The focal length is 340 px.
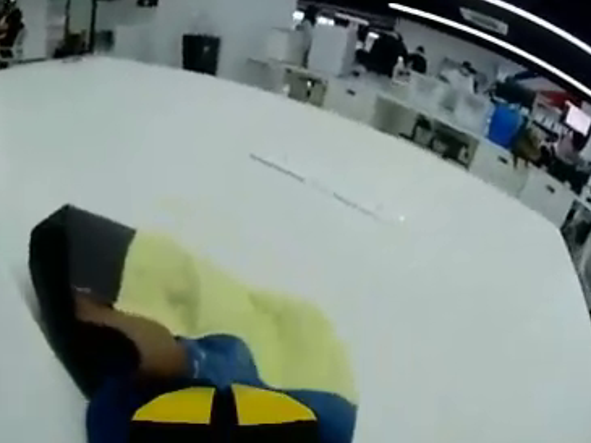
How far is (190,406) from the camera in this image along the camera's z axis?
0.280 ft

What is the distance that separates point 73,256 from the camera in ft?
0.703

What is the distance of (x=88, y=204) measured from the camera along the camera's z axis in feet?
1.242

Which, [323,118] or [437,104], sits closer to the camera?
[323,118]

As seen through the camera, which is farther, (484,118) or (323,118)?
(484,118)

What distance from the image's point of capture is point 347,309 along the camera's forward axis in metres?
0.339

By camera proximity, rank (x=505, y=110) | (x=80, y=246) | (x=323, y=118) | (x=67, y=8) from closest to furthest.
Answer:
(x=80, y=246)
(x=323, y=118)
(x=505, y=110)
(x=67, y=8)

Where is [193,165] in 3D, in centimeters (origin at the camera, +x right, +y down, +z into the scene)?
(-16.6, -9.4, 54.3)

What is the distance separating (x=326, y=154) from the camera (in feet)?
2.440

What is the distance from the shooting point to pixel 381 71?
14.468 feet

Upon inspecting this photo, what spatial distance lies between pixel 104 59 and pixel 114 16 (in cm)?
485.8

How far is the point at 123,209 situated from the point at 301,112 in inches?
30.94

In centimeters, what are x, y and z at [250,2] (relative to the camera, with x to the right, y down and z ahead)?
(-31.7, -204.8, 271.6)

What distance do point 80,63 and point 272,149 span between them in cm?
145.3

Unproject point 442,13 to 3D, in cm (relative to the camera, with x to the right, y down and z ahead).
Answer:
(301.0, -388.2, 523.6)

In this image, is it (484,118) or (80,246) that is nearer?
(80,246)

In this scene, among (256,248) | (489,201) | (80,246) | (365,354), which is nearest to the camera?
(80,246)

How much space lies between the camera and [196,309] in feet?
0.750

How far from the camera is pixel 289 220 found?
46.0 centimetres

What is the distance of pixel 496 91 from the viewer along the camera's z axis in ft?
18.453

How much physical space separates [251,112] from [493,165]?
1779mm

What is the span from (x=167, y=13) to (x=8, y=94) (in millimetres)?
2698

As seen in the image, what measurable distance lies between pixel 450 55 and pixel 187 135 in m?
6.943
